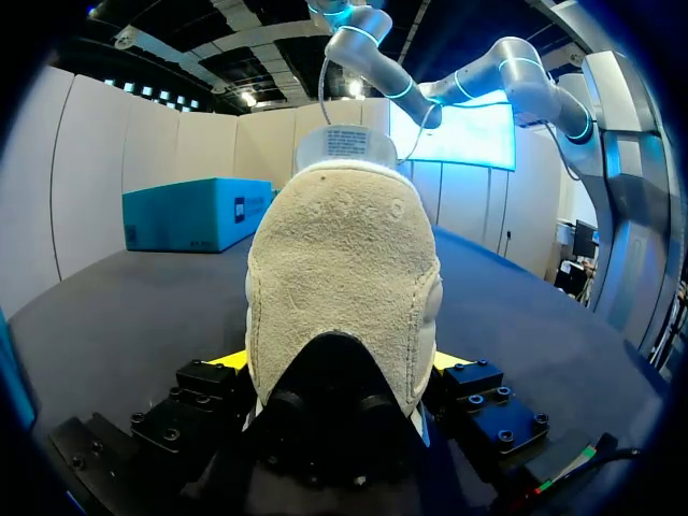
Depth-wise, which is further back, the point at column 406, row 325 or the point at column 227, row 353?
point at column 227, row 353
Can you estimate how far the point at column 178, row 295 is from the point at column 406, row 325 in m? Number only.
0.266
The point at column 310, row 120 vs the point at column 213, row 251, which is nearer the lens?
point at column 213, row 251
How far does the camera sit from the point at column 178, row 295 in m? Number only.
0.220
